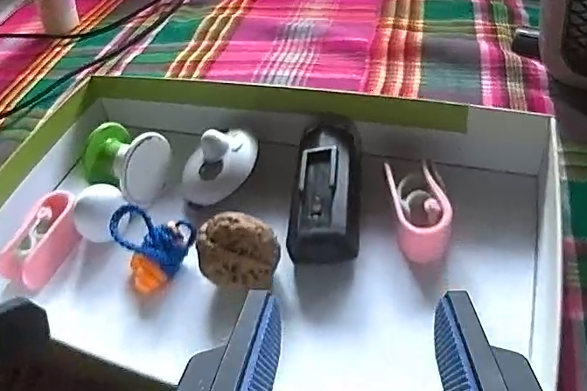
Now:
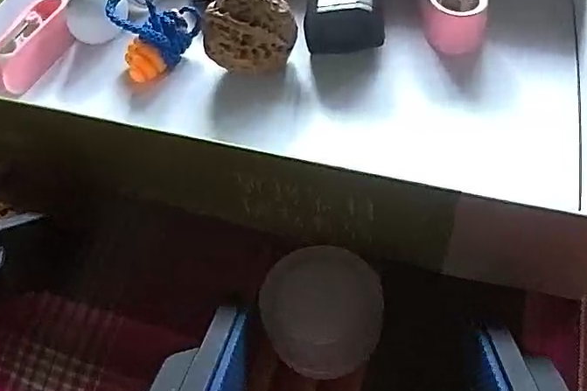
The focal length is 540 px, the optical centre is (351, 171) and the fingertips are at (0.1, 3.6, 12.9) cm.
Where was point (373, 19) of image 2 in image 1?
[348, 237]
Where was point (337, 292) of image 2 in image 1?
out of view
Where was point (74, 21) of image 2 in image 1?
[82, 224]
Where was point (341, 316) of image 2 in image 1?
out of view
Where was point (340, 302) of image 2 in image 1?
out of view
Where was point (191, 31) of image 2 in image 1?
[186, 243]
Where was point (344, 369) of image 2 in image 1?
out of view
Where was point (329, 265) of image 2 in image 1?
out of view
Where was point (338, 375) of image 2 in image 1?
out of view
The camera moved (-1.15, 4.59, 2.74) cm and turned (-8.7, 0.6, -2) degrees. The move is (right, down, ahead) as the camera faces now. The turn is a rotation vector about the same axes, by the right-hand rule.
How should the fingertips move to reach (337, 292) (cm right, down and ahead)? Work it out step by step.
Same point in image 1: out of view, so can't triangulate
Estimated depth ≈ 11.3 cm
Right of the camera = (x - centre x) · depth / focal length = (337 - 351) · 11.3 / 540 = -0.3 cm
Down from the camera = (y - centre y) · depth / focal length = (292 - 171) · 11.3 / 540 = 2.5 cm
Offset = (right, down, depth) - fingertips = (-0.3, 2.5, 11.3) - (0.1, 3.6, 12.9) = (-0.4, -1.1, -1.6) cm
Between the fingers? maybe
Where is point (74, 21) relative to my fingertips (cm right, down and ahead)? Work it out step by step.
Same point in image 1: (82, 224)
Lens distortion: too large to triangulate
Estimated depth ≈ 18.5 cm
Right of the camera ≈ -10.8 cm
Down from the camera ≈ -5.8 cm
Offset = (right, down, depth) - fingertips = (-10.8, -5.8, 18.5) - (0.1, 3.6, 12.9) = (-10.9, -9.4, 5.6) cm
Between the fingers? no
